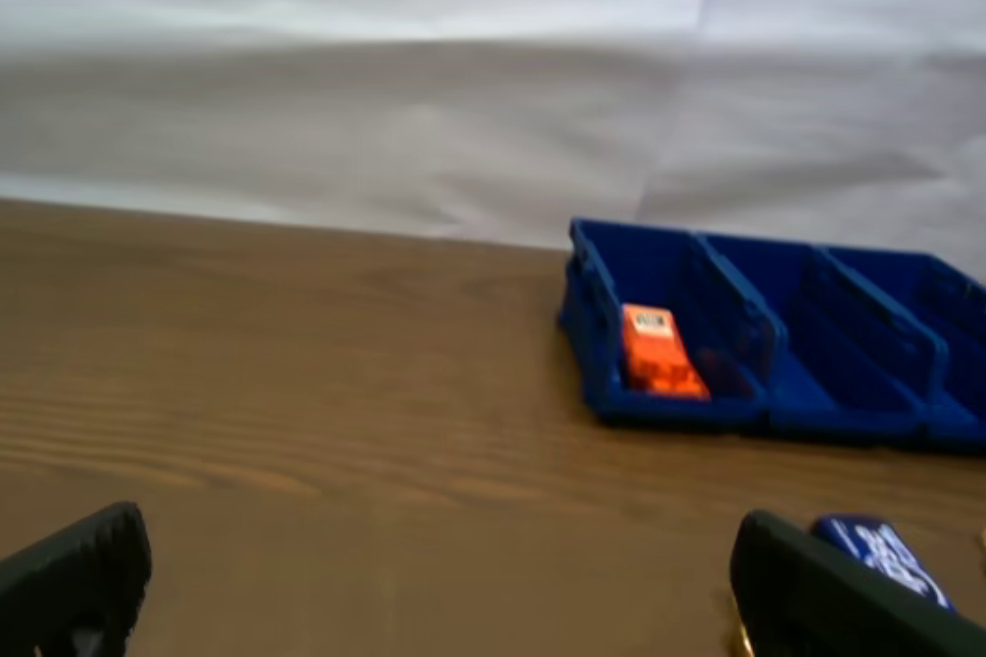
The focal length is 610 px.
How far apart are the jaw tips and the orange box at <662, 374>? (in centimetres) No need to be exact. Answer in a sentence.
The orange box at <662, 374> sits 33 centimetres from the gripper's fingertips.

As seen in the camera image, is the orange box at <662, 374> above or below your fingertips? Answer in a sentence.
The orange box at <662, 374> appears above the fingertips in the camera image.

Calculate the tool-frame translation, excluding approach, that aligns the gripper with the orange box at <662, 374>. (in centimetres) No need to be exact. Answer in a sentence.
The sideways and vertical offset from the gripper's axis to the orange box at <662, 374> is 13 centimetres to the right and 13 centimetres down.

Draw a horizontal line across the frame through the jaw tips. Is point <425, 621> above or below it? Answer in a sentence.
Point <425, 621> appears below the jaw tips in the frame.

